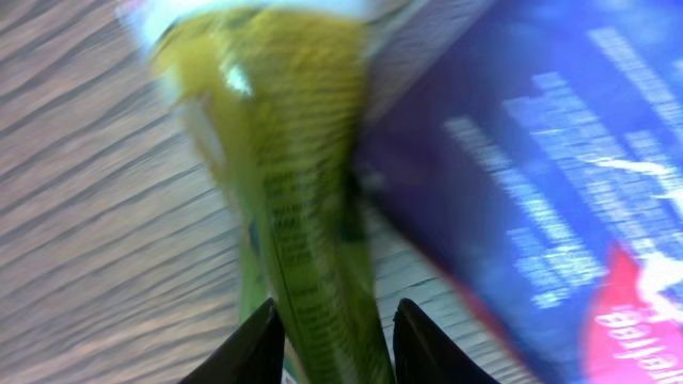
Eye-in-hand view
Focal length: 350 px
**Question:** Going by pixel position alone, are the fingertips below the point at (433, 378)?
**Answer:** no

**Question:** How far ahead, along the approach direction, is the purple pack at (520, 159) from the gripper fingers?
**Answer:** 4.0cm

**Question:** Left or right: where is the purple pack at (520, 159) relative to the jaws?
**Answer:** right

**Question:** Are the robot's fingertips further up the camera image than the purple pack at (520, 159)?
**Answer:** no

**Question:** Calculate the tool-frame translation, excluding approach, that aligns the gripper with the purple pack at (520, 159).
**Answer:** right 6.2cm, up 3.2cm

